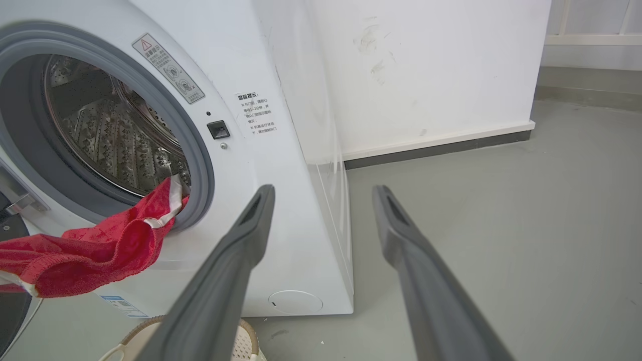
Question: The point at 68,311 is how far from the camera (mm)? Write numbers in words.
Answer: seven hundred fifty-two millimetres

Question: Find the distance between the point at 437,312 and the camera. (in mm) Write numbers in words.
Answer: sixty-two millimetres

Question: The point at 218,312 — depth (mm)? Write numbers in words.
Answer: sixty-three millimetres

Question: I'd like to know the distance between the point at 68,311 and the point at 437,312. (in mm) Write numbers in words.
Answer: one thousand one hundred fifty-five millimetres

